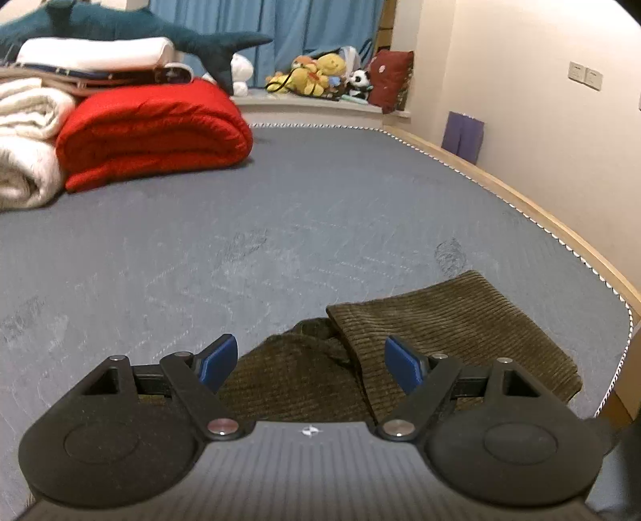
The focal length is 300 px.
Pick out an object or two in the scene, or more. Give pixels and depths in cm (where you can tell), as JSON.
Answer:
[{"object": "grey mattress", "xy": [280, 209], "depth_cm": 66.5}, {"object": "plush shark", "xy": [132, 24]}, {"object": "red folded quilt", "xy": [152, 128], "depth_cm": 64.7}, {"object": "olive-brown corduroy pants", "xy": [448, 320], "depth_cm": 38.2}]

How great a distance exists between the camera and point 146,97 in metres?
0.607

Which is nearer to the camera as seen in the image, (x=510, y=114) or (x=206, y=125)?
(x=206, y=125)

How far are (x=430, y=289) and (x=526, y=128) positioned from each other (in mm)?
1290

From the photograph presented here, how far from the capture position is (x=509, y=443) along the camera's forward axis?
48mm

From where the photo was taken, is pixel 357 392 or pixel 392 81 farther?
pixel 392 81

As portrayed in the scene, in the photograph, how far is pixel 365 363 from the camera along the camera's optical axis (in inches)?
12.17

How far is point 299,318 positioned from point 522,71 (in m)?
1.608

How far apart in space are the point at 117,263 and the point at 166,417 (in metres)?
0.504

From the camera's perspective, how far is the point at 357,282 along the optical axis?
49.3 centimetres

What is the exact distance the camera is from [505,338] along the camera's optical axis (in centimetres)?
35.7

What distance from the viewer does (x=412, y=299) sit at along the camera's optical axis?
0.421 m

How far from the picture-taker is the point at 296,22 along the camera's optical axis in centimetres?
150.7

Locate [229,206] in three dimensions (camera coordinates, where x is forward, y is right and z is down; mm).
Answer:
(649, -195, -146)

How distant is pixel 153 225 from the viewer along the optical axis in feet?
1.837

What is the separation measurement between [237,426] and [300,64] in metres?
1.925

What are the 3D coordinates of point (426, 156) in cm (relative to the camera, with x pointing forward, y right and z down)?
(123.2, 50.8, -52.3)

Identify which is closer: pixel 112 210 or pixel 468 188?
pixel 112 210
